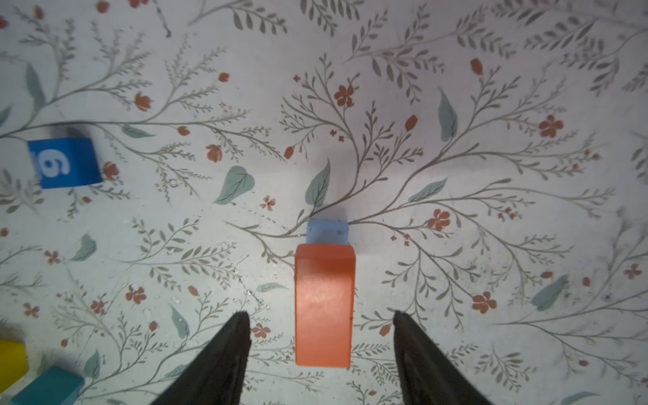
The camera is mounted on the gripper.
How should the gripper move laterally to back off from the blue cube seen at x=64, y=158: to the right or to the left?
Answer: right
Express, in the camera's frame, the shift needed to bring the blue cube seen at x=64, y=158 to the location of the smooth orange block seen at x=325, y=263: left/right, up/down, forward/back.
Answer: right by 16.9 centimetres; down by 5.3 centimetres; back by 4.0 centimetres
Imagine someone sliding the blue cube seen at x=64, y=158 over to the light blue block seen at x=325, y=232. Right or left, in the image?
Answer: right
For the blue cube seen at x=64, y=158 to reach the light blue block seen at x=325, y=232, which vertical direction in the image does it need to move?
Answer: down
